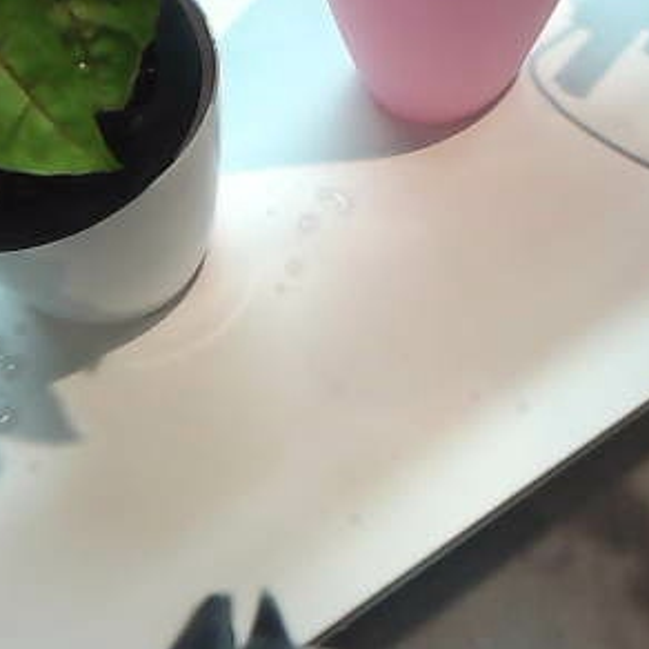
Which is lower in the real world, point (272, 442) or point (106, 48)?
Point (272, 442)
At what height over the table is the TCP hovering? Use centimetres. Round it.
32 cm
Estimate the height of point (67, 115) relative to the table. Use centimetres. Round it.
21 cm
